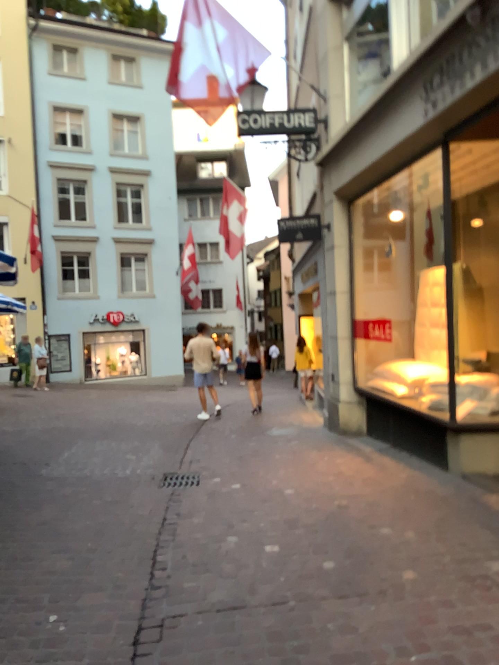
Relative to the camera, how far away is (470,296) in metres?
4.61

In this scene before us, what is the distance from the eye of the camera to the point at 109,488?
465 centimetres

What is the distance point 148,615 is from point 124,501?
1753 millimetres

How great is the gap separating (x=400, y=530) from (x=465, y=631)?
44.5 inches

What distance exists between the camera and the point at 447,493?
13.3 ft

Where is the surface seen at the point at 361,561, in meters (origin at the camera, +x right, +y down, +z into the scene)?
(0.64, 1.33, 3.08)

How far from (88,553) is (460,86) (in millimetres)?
3998

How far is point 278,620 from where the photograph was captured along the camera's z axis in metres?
2.52

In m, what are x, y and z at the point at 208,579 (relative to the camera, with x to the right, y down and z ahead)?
(-0.22, 1.39, 2.99)

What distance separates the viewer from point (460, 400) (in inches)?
181

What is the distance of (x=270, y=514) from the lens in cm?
391

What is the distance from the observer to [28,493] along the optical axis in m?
4.50

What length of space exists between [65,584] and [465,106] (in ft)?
13.2

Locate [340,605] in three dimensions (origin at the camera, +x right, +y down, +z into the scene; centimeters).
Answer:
(44, 135, 263)

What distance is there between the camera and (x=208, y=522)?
3846mm

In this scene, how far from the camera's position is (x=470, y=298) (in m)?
4.61
